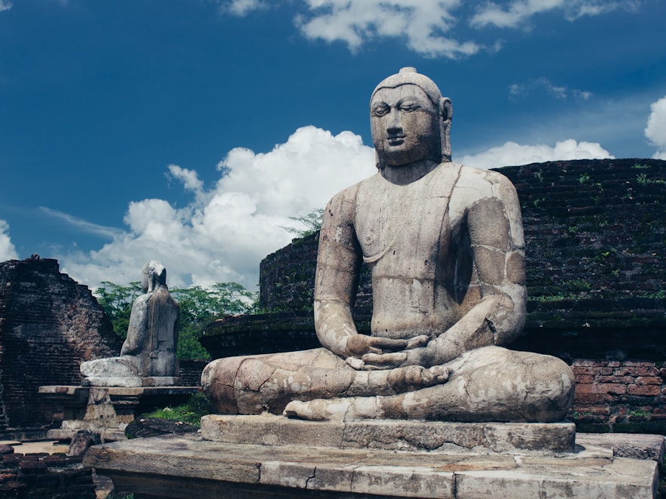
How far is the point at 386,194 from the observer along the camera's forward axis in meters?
3.84

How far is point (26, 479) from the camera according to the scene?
6.96m

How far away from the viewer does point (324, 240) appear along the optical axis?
404cm

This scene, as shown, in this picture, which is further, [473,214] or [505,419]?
[473,214]

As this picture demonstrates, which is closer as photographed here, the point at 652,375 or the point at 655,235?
the point at 652,375

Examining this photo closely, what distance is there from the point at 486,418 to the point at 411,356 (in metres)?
0.44

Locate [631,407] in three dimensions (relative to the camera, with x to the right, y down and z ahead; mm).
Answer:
(2963, 1575, 7256)

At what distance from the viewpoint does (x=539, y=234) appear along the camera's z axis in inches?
369

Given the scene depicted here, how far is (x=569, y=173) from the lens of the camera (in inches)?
397

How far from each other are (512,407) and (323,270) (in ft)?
4.55

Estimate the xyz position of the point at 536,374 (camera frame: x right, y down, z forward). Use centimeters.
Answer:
(83, 51, 297)

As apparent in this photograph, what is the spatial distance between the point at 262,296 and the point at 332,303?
9.65m

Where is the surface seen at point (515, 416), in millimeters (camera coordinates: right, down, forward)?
(748, 686, 2978)

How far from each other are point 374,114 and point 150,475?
84.1 inches

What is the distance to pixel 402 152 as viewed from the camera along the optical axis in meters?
3.77

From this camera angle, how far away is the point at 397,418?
3.13 m

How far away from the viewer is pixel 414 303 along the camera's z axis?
11.6ft

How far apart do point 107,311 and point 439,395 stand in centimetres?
2602

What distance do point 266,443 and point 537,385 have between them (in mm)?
1224

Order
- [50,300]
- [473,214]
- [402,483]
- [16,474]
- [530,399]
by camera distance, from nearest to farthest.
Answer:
[402,483]
[530,399]
[473,214]
[16,474]
[50,300]

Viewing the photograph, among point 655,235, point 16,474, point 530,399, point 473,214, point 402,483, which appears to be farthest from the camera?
point 655,235

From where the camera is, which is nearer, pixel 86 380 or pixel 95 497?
pixel 95 497

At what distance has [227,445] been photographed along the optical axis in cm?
330
